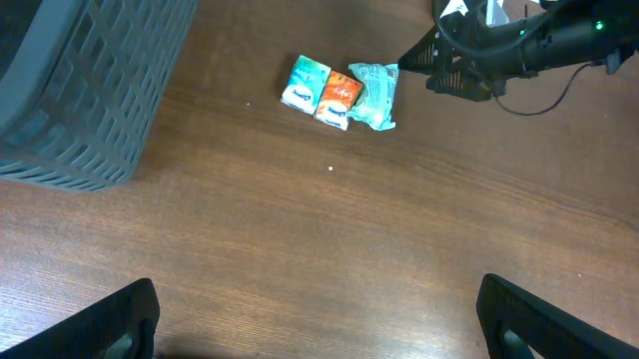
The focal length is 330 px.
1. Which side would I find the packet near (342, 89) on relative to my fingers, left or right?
My answer: right.
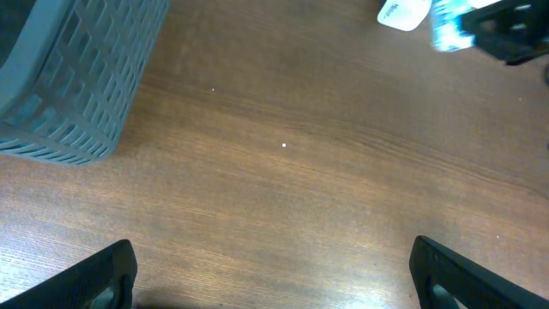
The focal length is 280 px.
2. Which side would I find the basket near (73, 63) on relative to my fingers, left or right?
My answer: left.
